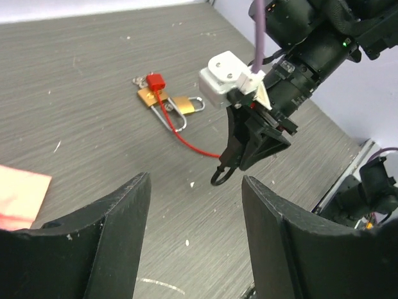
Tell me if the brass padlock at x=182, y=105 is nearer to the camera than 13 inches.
no
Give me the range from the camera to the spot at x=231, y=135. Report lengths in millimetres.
approx. 353 millimetres
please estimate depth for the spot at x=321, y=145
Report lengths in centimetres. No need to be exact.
approx. 66 centimetres
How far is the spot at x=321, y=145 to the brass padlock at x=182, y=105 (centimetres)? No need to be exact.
approx. 39 centimetres
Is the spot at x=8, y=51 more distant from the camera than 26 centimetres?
yes
